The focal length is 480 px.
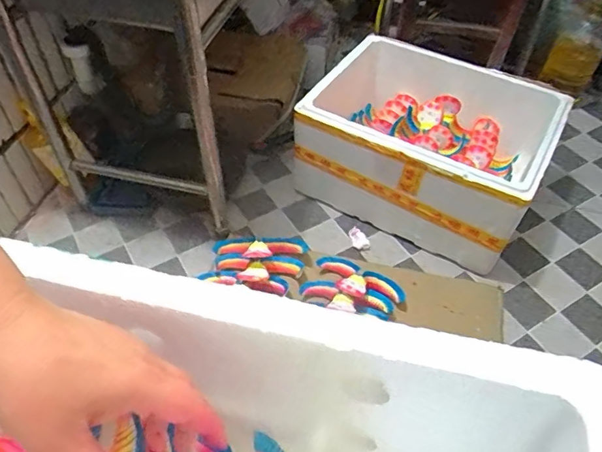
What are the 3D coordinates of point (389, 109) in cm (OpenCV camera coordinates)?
(27.5, -36.3, 149.1)

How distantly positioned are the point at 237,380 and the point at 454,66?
128.2cm

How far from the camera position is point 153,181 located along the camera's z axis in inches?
50.58

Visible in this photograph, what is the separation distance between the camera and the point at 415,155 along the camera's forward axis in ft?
3.696

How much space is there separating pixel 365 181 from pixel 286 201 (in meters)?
0.314

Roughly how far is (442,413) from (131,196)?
3.937ft

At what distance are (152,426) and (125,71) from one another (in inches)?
56.60

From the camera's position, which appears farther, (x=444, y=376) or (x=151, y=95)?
(x=151, y=95)

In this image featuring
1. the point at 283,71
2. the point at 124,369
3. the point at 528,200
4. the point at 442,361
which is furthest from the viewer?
the point at 283,71

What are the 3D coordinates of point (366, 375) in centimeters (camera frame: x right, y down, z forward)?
(4.1, 9.4, 30.1)

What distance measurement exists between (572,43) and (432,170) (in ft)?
2.919

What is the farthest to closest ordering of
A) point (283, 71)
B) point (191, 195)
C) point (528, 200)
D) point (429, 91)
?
1. point (283, 71)
2. point (429, 91)
3. point (191, 195)
4. point (528, 200)

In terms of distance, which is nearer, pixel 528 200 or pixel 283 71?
pixel 528 200

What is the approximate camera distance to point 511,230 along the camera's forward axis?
3.593 feet

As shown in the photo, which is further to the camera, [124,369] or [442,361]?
[442,361]

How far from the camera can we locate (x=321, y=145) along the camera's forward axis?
4.171 feet

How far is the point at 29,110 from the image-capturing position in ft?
4.186

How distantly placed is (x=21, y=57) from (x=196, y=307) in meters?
1.015

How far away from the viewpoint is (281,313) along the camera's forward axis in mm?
300

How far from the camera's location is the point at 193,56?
944 millimetres

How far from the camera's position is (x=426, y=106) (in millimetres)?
1423

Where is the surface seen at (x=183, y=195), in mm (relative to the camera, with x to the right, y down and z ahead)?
(-319, -83, 1306)

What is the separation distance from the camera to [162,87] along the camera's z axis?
1.523 m
